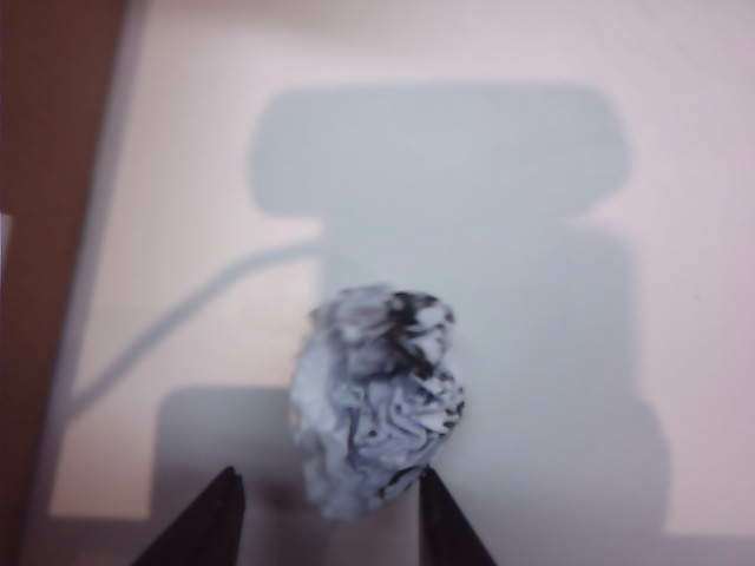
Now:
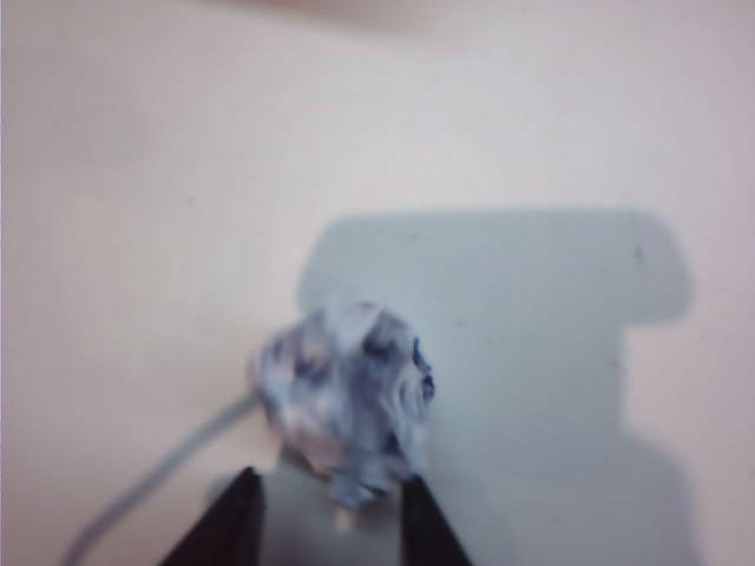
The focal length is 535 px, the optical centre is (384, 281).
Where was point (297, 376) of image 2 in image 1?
moved
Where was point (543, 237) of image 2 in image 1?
out of view
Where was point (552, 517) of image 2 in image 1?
out of view
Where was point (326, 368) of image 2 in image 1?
moved
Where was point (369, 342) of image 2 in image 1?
moved
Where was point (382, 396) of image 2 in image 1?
moved
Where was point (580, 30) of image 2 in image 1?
out of view
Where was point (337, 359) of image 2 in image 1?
moved
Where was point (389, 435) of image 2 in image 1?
moved
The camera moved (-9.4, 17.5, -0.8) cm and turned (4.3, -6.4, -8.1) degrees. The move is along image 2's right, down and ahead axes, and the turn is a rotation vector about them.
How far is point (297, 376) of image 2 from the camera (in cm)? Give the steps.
Match in image 1: it moved, so can't triangulate
Depth by eye ≈ 9.2 cm
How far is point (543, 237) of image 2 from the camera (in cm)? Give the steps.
Match in image 1: out of view, so can't triangulate
Depth by eye ≈ 11.8 cm
